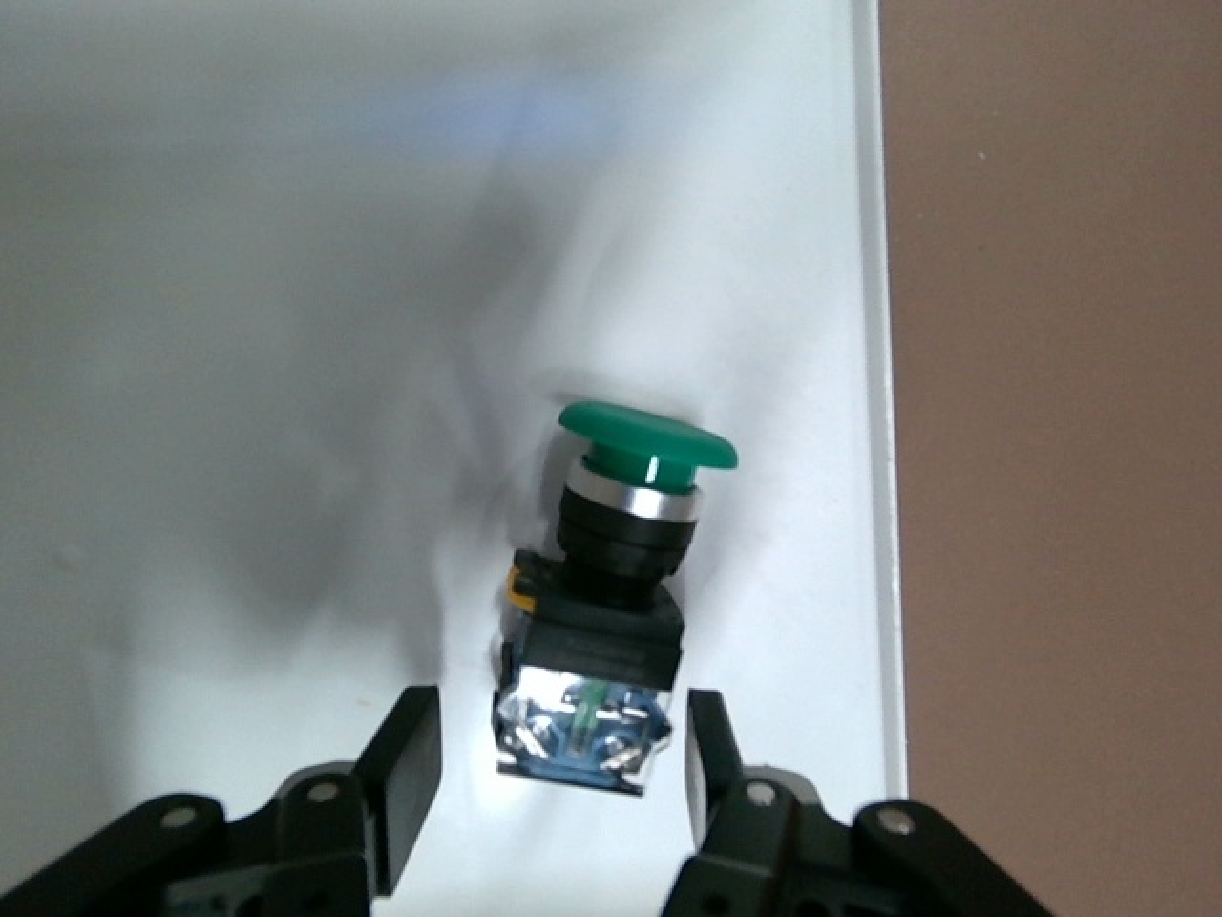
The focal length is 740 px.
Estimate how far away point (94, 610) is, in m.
0.168
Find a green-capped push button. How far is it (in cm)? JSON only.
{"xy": [638, 447], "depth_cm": 14.9}
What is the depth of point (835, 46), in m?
0.177
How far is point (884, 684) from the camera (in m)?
0.199
